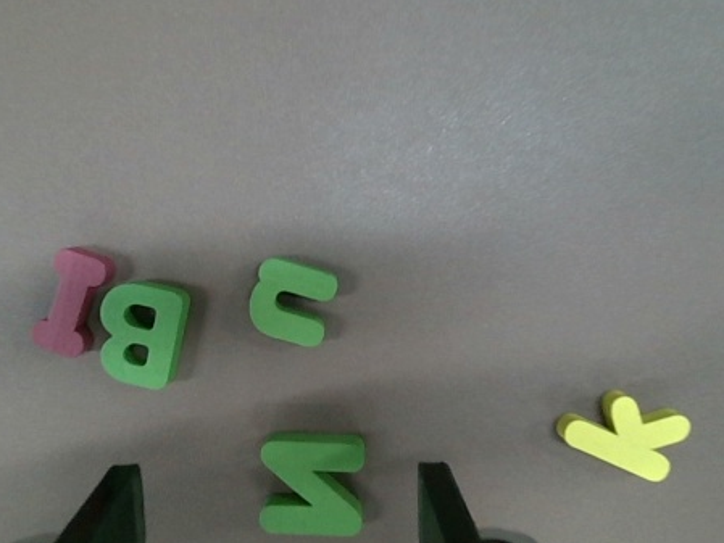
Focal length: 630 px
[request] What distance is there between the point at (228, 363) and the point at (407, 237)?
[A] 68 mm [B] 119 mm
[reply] [A] 68 mm
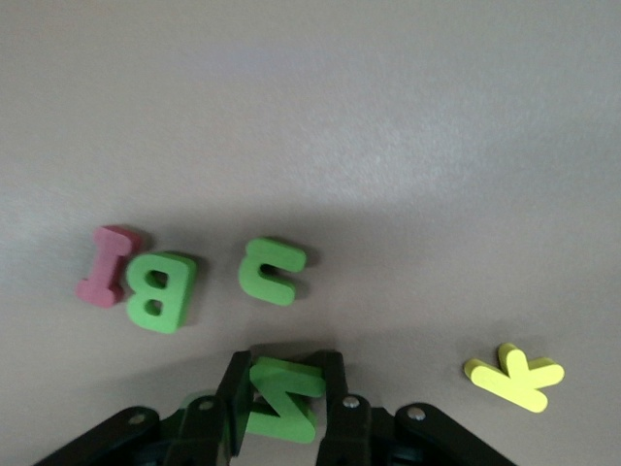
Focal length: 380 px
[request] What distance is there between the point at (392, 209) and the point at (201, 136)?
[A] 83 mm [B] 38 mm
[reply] [A] 83 mm
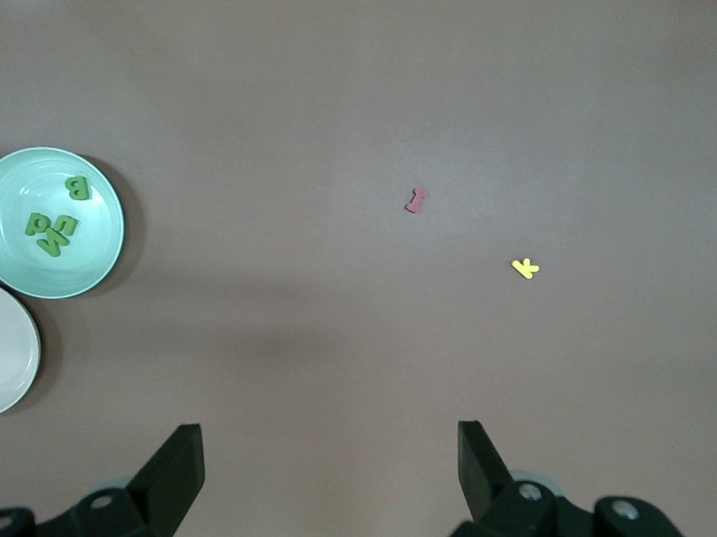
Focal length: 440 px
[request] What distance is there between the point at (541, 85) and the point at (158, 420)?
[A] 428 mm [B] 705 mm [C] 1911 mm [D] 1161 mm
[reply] [B] 705 mm
